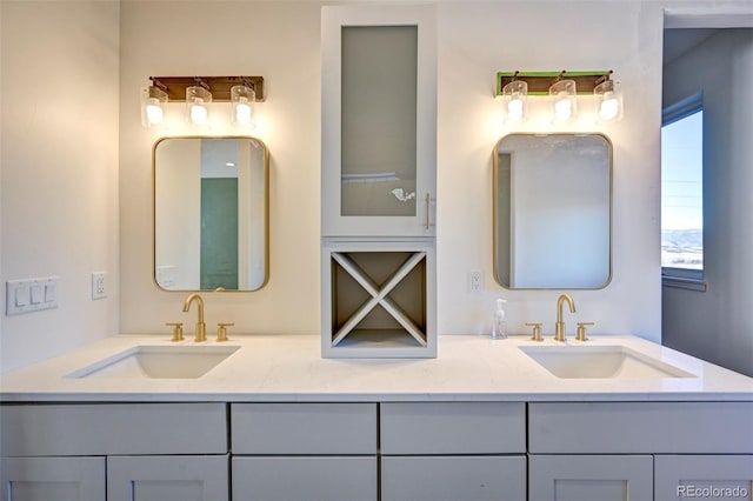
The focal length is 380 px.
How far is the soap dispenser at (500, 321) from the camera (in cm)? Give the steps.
Edges: (499, 298), (499, 339)
Actual size ≈ 18.5 cm
Size in the image = 339 - 298 = 41 px
Depth = focal length · actual size / size in the image = 380 · 18.5 / 41 = 171.5 cm
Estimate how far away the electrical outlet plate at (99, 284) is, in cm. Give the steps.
Edges: (99, 271), (99, 299)
Actual size ≈ 12.3 cm
Size in the image = 299 - 271 = 28 px
Depth = focal length · actual size / size in the image = 380 · 12.3 / 28 = 166.9 cm
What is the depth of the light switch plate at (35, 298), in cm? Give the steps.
Edges: (5, 298), (57, 294)
Actual size ≈ 18.1 cm
Size in the image = √((57 - 5)² + (298 - 294)²) = 52 px
Depth = focal length · actual size / size in the image = 380 · 18.1 / 52 = 132.3 cm
